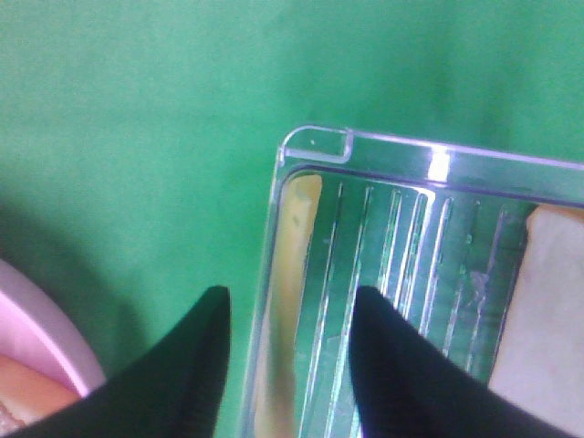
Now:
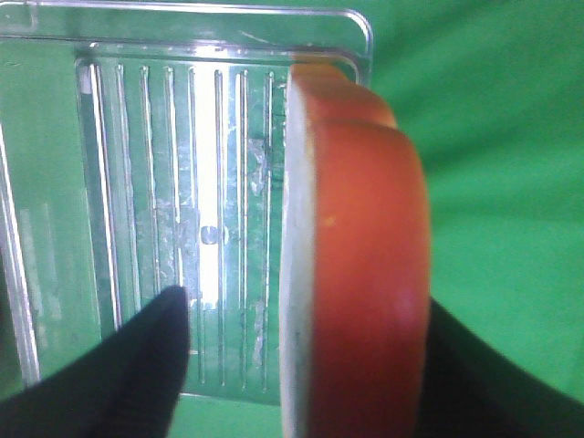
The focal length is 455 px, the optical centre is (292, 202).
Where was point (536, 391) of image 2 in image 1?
on the gripper
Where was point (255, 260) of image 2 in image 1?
hidden
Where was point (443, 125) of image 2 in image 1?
out of view
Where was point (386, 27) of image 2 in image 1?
out of view
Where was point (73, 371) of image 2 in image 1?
on the gripper
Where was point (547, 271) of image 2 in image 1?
out of view
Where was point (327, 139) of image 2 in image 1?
out of view
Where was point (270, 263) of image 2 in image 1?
hidden
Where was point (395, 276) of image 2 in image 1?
out of view
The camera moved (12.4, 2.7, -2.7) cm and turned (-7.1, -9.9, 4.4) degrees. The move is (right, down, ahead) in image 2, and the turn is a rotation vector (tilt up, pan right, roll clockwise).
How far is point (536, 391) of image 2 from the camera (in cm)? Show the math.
Match in image 1: it moves with the camera, so can't triangulate
Depth by eye ≈ 7.5 cm
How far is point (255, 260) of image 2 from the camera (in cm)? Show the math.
Match in image 1: hidden, so can't triangulate
Depth by eye ≈ 21.5 cm
